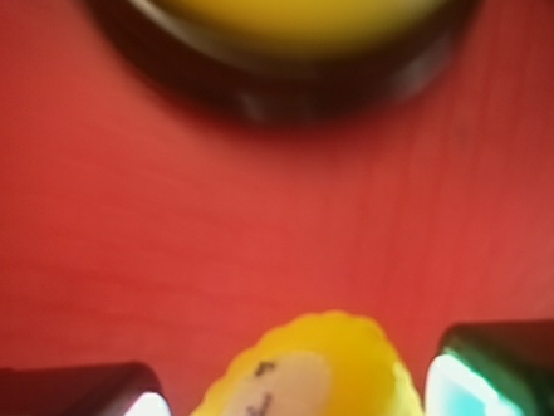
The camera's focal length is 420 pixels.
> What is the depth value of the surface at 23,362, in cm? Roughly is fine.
about 9cm
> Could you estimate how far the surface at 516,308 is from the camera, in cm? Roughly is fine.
about 10cm
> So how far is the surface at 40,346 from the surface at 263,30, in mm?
about 84mm
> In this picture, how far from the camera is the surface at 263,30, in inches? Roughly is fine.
about 3in
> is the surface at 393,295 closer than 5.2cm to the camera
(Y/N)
N
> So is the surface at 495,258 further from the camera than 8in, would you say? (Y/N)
N
